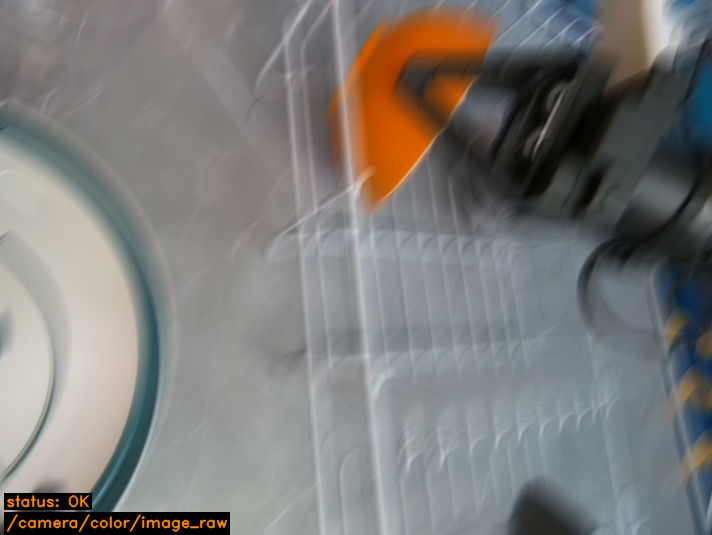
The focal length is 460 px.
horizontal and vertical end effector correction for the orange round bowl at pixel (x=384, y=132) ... Right: 5.4cm; up: 2.9cm
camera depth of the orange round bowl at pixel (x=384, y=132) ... 25.2cm
